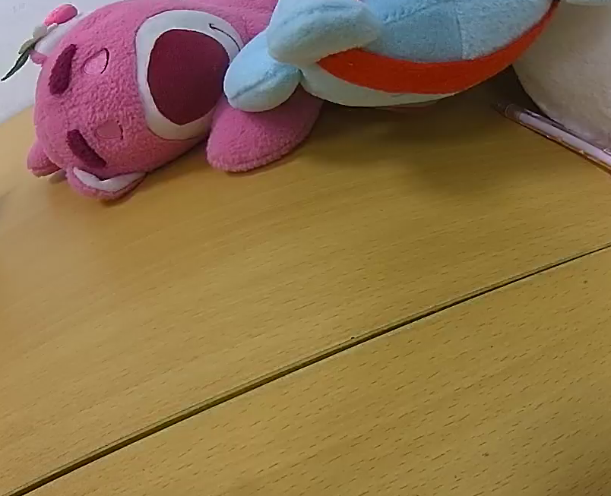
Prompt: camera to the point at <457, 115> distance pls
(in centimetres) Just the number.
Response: 25.4

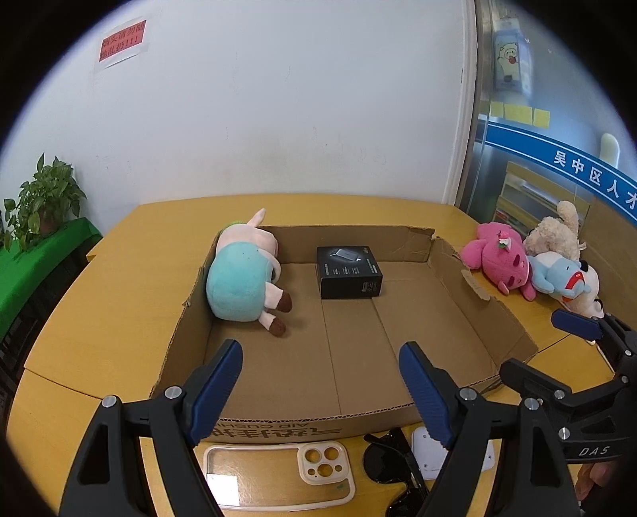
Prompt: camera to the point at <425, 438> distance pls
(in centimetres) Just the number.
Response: 20.0

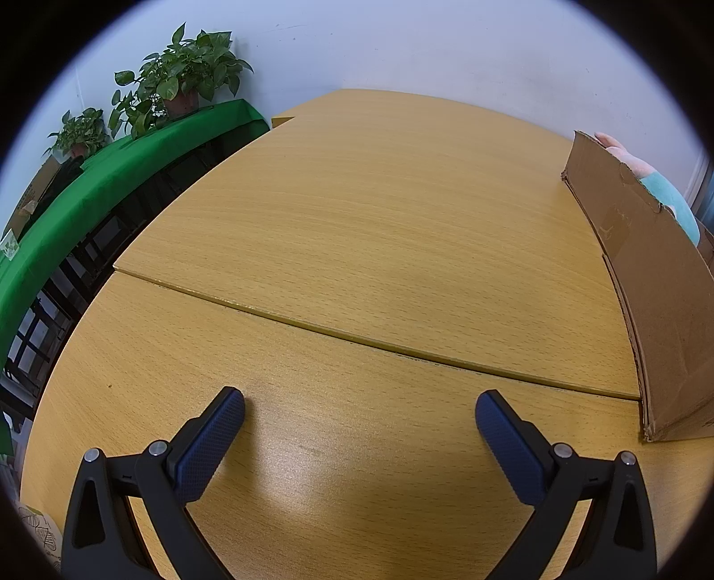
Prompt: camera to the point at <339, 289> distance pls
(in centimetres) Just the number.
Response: 14.9

